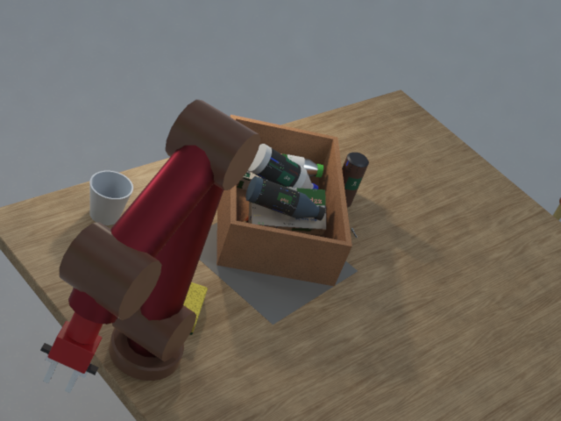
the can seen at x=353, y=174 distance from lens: 2.38 m.
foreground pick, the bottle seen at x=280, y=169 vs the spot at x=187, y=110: The spot at x=187, y=110.
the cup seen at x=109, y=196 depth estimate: 2.21 m.
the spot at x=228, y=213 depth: 2.16 m.
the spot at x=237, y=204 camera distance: 2.35 m.
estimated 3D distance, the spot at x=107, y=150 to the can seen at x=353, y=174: 1.64 m.
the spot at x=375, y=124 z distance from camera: 2.77 m.
